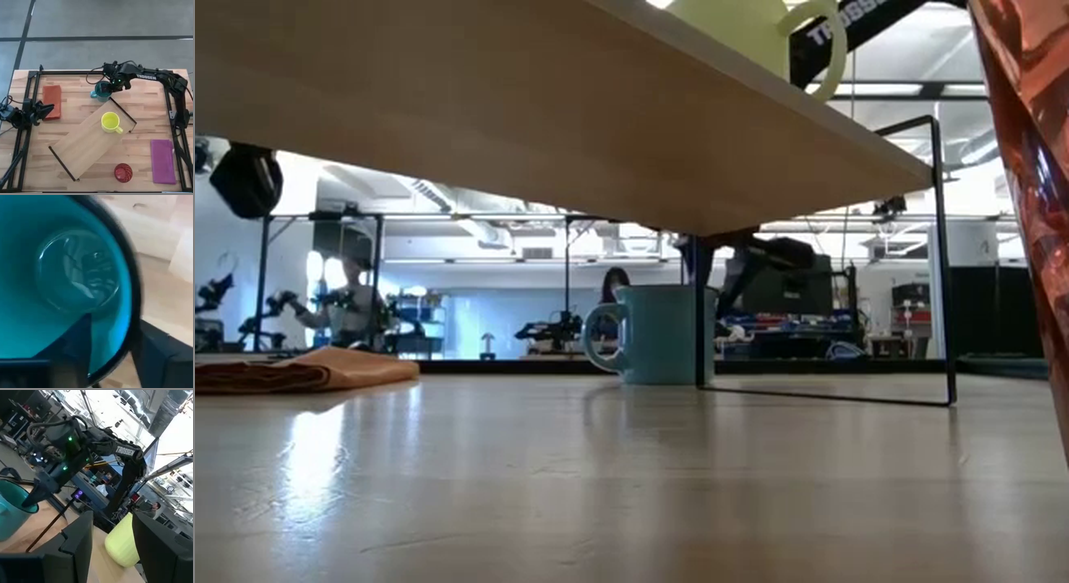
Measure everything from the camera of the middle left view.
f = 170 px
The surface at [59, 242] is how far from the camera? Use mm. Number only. 158
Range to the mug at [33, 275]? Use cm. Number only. 16.3
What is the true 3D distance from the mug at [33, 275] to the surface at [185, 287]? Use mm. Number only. 145
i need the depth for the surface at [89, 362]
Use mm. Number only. 96
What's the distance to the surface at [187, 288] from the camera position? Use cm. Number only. 16.7
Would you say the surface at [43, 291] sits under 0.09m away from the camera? no
